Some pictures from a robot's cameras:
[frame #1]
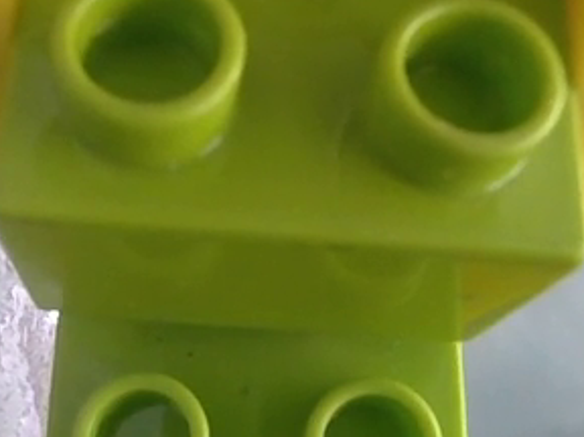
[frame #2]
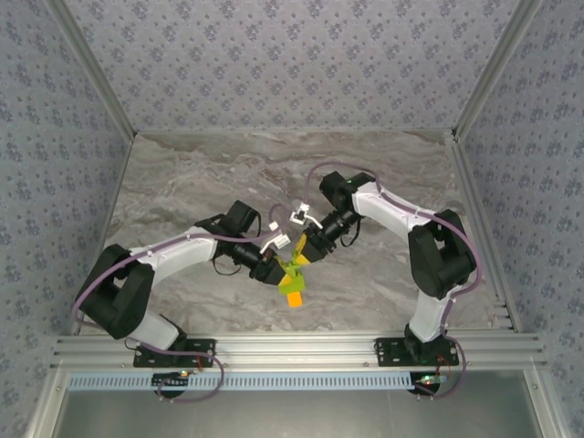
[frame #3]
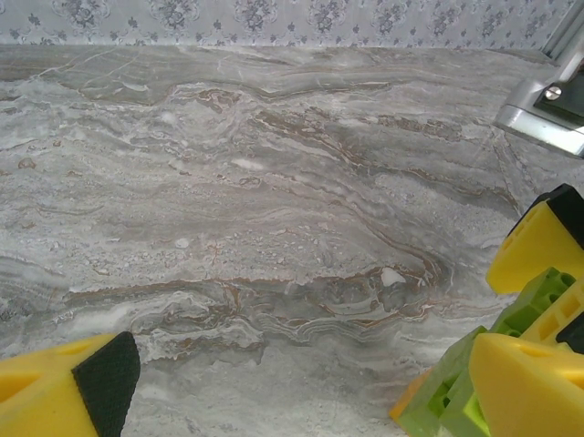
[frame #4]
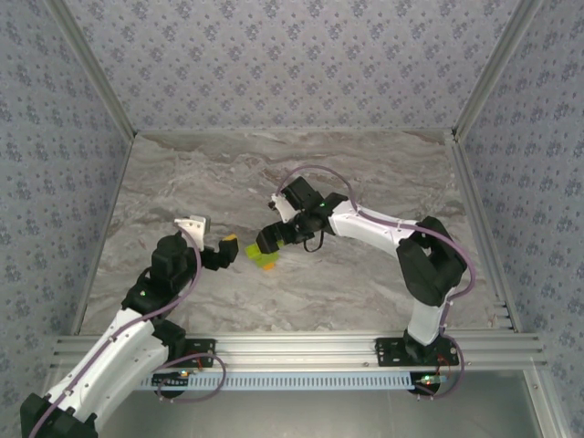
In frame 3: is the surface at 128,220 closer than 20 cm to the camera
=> no
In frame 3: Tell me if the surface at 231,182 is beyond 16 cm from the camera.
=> yes
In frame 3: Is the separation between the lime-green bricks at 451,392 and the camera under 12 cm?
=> no
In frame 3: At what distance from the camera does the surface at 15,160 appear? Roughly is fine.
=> 32 cm
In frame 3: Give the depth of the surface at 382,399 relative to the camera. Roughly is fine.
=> 24 cm
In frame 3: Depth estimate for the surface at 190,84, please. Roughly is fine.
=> 44 cm
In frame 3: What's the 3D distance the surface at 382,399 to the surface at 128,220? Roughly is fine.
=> 24 cm
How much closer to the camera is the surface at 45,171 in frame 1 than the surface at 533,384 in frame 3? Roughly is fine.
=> 3 cm
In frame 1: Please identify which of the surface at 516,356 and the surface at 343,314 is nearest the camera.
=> the surface at 343,314
